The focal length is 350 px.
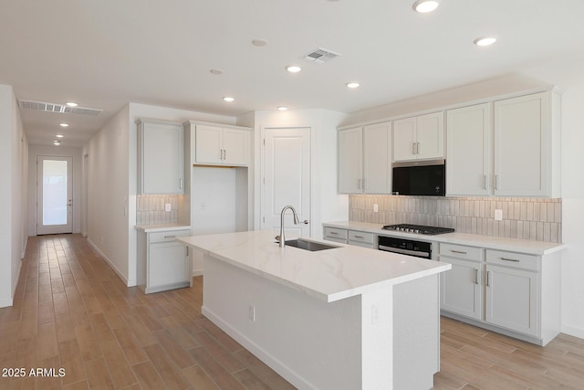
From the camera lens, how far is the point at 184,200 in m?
5.02

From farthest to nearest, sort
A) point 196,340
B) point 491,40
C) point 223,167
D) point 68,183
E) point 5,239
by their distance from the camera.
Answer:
1. point 68,183
2. point 223,167
3. point 5,239
4. point 196,340
5. point 491,40

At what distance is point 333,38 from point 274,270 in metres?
1.82

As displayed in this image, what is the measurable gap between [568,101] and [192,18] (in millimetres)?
3416

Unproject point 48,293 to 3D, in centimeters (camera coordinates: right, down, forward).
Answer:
(-316, 128, 451)

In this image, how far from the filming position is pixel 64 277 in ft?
17.6

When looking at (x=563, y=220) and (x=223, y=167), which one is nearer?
(x=563, y=220)

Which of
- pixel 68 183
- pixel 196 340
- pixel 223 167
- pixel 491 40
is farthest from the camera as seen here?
pixel 68 183

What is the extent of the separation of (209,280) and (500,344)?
9.30 ft

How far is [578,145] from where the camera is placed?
321 cm

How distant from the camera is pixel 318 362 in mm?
2246

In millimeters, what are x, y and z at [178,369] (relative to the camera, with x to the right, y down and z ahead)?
(-876, 1345, 2680)

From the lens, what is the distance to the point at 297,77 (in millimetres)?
3631

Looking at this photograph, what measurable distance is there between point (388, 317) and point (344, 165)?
332 cm

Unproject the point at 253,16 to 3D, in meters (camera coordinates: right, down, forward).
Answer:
(-0.26, -1.20, 2.35)

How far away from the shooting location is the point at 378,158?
4648 millimetres

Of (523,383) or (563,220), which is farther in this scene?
(563,220)

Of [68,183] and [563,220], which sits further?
[68,183]

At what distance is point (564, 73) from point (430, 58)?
129cm

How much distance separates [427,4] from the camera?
7.07ft

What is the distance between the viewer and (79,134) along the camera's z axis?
24.9 ft

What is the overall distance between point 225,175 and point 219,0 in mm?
3677

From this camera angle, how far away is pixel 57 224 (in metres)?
10.2
